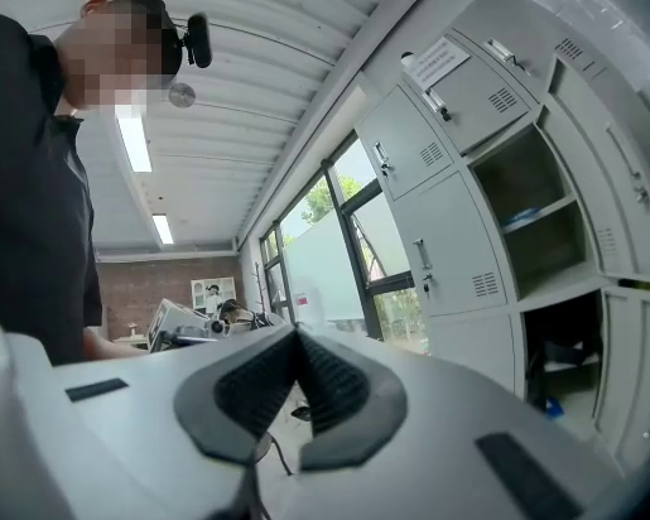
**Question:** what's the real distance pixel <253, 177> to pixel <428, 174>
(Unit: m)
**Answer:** Estimated: 2.60m.

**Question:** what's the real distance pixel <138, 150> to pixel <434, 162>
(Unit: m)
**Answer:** Estimated: 2.12m.

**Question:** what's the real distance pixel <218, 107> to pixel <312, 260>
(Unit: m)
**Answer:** Estimated: 2.17m.

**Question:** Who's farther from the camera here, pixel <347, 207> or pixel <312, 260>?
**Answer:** Pixel <312, 260> is the more distant one.

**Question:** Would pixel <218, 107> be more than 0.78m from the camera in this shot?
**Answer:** Yep.

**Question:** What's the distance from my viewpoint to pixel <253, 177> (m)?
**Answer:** Around 2.54m.

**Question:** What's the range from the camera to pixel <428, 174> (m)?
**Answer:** About 0.60m.

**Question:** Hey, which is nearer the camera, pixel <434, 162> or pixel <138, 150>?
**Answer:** Pixel <434, 162>, it seems.

